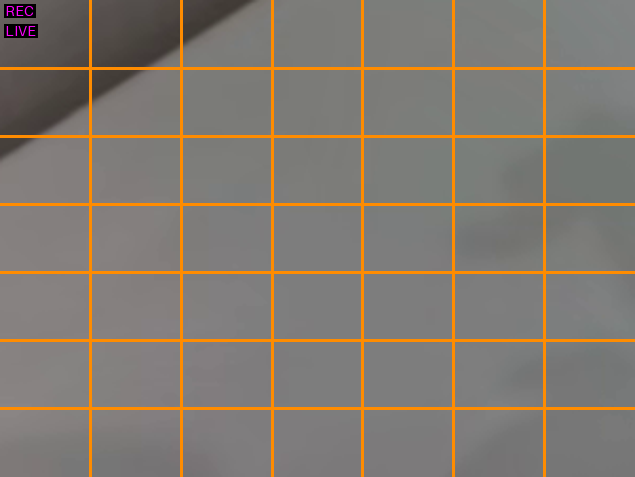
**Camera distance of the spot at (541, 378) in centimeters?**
32.9 cm.

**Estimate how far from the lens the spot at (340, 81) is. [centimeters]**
37.8 cm.

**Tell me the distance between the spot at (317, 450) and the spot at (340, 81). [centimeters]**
11.6 cm.

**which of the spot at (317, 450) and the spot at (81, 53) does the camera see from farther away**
The spot at (81, 53).

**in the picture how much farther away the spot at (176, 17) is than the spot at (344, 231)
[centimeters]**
6.2 cm.

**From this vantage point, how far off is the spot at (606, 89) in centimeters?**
38.2 cm.

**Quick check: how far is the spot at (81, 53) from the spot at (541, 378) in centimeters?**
16.9 cm.

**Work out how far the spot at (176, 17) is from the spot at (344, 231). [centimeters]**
10.7 cm.

